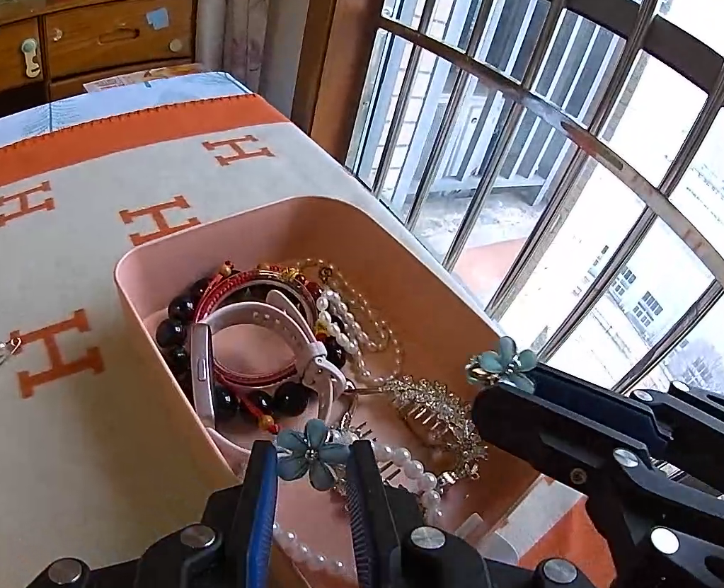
[INFO] the point at x=404, y=235 distance to camera (cm): 30.2
[INFO] the point at x=197, y=453 distance to camera (cm): 15.5
[INFO] the point at x=580, y=501 distance to camera (cm): 18.9
[INFO] the point at x=555, y=30 distance to camera (cm): 46.3
[INFO] the point at x=83, y=552 distance to camera (cm): 11.8
[INFO] the point at x=340, y=469 distance to camera (cm): 12.3
